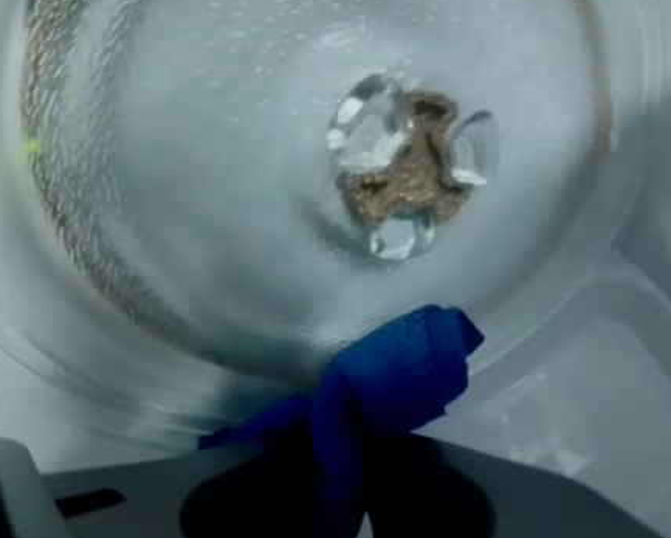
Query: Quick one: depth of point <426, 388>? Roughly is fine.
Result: 8 cm
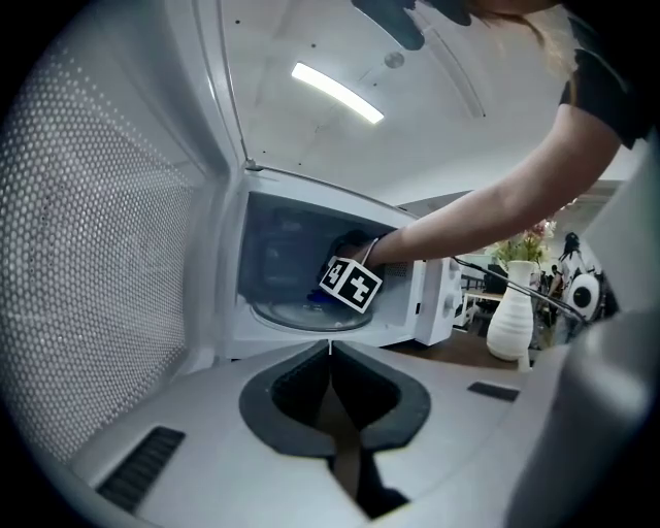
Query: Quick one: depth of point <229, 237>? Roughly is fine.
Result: 14 cm
